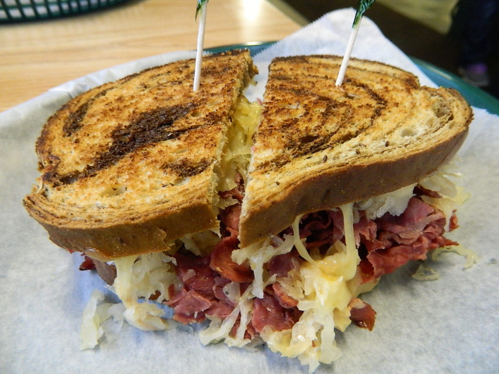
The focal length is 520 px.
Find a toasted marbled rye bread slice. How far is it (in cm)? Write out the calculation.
Location: (137, 158)
Edge pixels: (50, 236), (249, 58)
Size in pixels = sqrt((249 - 50)^2 + (236 - 58)^2) = 267 px
Real size: about 8.6 cm
Distance = focal length * real size / size in pixels = 520 * 8.6 / 267 = 16.7 cm
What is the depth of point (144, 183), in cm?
15.9
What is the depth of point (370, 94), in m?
0.187
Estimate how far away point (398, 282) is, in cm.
17.3
